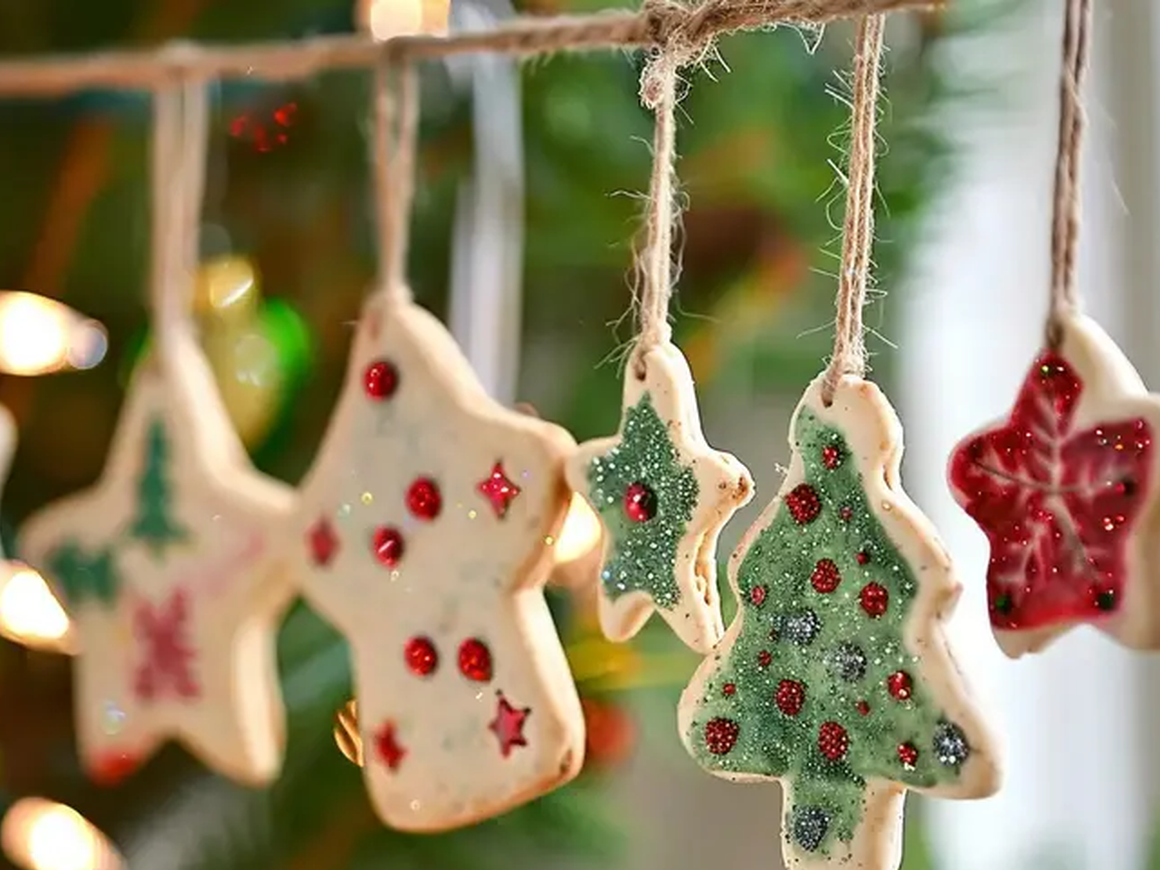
* **camera range to the hanging loop of twine near column 858, row 208:** 0.351 metres
* **camera range to the salt dough ornament near column 442, row 579:** 0.386 metres
* **camera range to the hanging ornament near column 846, row 610:** 0.346 metres
